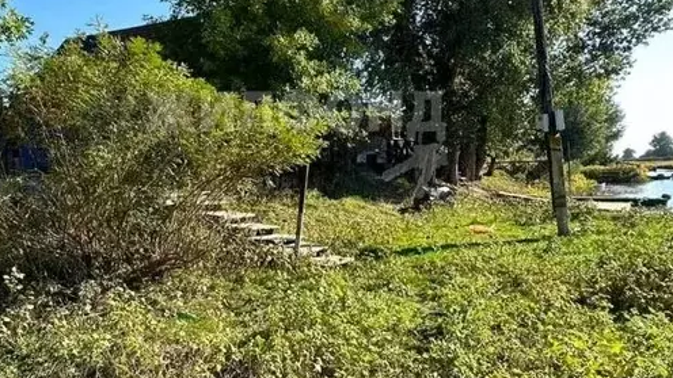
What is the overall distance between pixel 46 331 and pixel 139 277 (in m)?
1.67

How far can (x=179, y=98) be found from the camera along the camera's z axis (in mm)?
4979

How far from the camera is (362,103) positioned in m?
12.6

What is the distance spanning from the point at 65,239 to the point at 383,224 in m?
6.16

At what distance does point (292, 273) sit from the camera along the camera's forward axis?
6183mm

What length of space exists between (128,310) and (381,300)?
2.18 meters

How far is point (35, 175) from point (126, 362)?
8.65 ft

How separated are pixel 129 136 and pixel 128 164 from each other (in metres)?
0.25

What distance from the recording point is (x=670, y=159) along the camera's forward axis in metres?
73.5

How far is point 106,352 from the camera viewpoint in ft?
11.3

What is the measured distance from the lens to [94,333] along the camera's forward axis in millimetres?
3641

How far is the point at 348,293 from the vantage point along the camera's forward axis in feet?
16.7

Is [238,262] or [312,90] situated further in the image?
[312,90]

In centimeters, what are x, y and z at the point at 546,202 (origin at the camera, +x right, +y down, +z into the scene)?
(521, 28, 1447)

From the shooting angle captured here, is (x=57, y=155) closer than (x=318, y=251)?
Yes

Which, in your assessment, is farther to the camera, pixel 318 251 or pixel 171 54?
pixel 171 54

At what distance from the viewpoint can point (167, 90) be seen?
488cm

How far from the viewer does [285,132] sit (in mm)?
5570

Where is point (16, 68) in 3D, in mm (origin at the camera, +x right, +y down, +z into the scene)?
(-3053, -1151, 4960)

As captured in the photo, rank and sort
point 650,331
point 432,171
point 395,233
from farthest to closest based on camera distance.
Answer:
point 432,171 → point 395,233 → point 650,331

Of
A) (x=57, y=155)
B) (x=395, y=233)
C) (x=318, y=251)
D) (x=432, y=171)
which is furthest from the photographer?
(x=432, y=171)

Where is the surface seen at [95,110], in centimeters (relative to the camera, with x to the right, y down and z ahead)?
(-214, -70, 470)

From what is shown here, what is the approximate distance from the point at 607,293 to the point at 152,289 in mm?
4259
